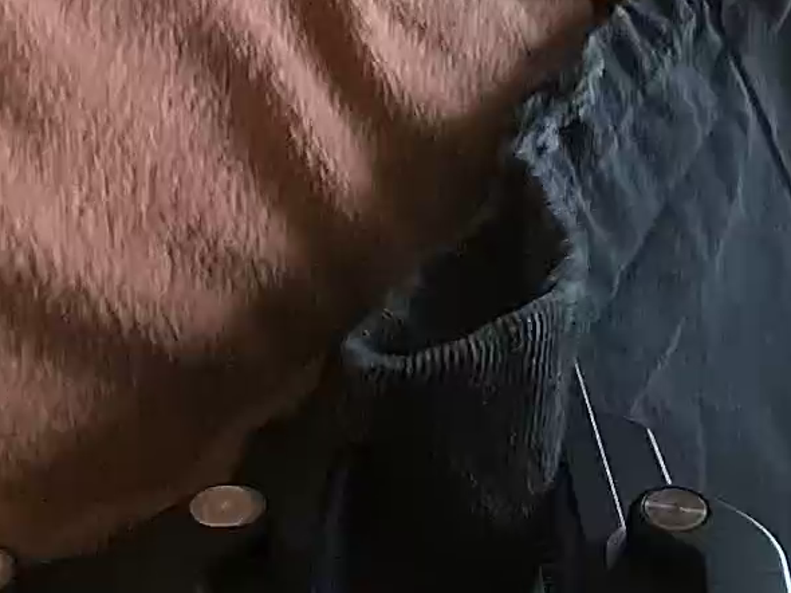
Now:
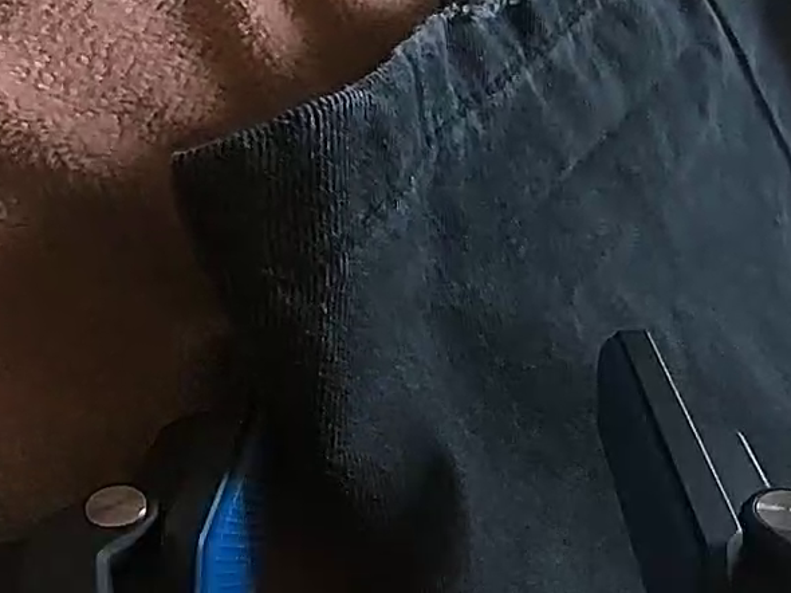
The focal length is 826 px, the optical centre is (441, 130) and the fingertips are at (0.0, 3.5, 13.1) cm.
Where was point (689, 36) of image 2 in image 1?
[718, 110]
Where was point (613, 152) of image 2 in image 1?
[653, 257]
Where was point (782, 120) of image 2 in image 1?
out of view
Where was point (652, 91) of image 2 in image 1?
[684, 181]
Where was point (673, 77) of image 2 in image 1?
[703, 159]
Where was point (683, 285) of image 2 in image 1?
[710, 376]
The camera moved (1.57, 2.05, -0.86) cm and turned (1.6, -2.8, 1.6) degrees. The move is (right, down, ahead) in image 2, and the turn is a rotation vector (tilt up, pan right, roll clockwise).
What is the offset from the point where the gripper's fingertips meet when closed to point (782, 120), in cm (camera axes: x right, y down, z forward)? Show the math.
Match in image 1: out of view, so can't triangulate
Depth ≈ 24.9 cm
Right of the camera ≈ 10.9 cm
Down from the camera ≈ -0.3 cm
Offset = (right, down, depth) - fingertips = (10.9, -0.3, 24.9) - (0.0, 3.5, 13.1) = (10.9, -3.8, 11.8) cm
Between the fingers? no
